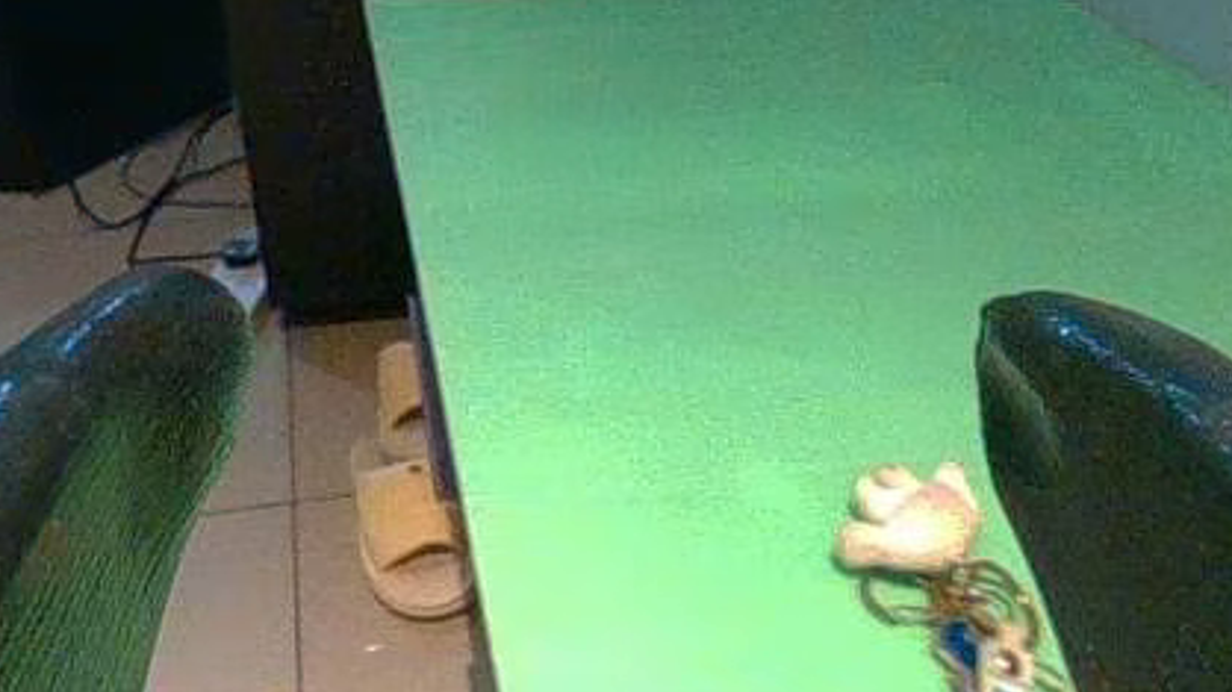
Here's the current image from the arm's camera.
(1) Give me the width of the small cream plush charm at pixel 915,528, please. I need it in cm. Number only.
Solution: 3.6
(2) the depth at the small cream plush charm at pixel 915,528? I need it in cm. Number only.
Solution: 37.0
